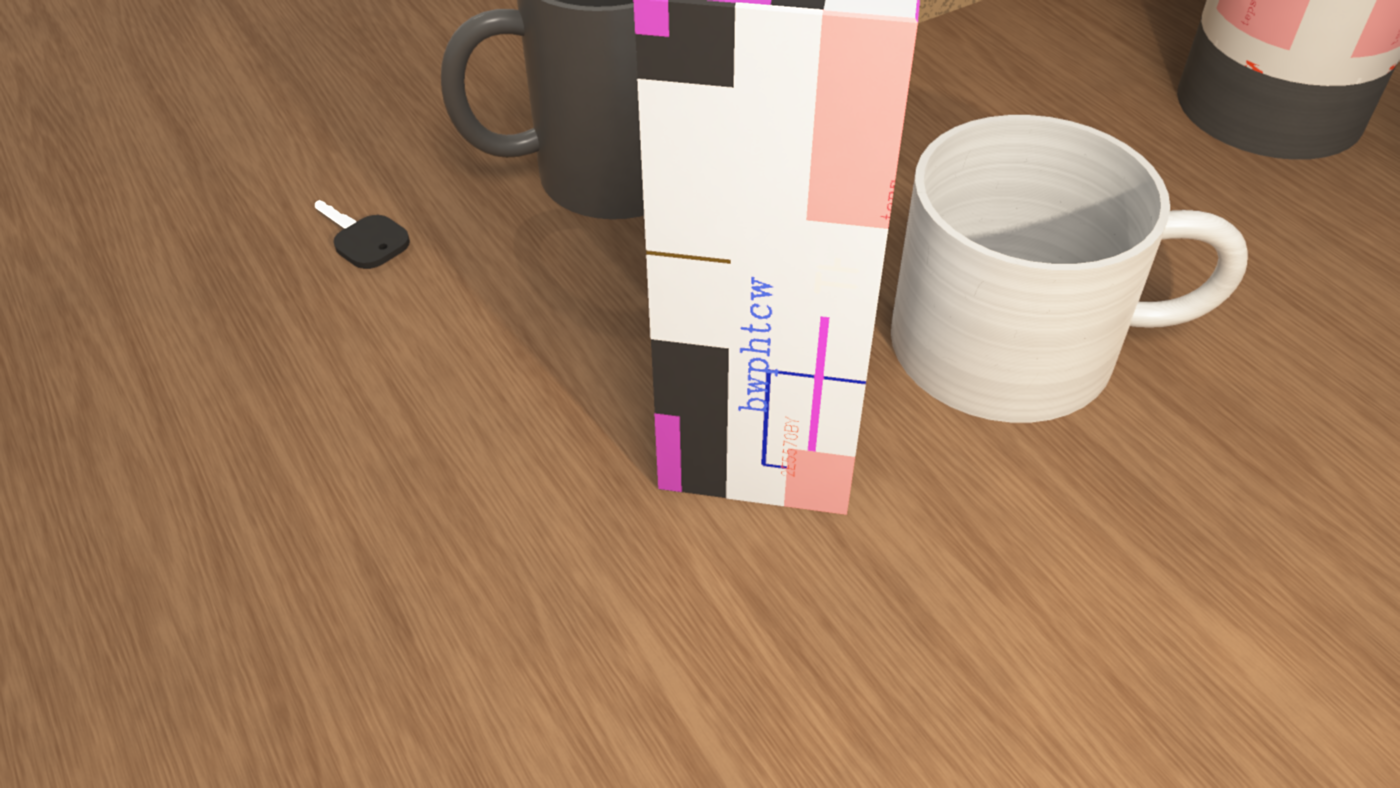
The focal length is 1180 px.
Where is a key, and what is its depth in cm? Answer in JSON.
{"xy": [366, 238], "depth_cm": 51.4}
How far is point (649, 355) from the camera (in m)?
0.470
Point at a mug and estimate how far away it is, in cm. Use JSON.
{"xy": [1024, 311], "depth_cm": 40.4}
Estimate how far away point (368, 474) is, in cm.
43.0
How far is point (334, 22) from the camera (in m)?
0.641
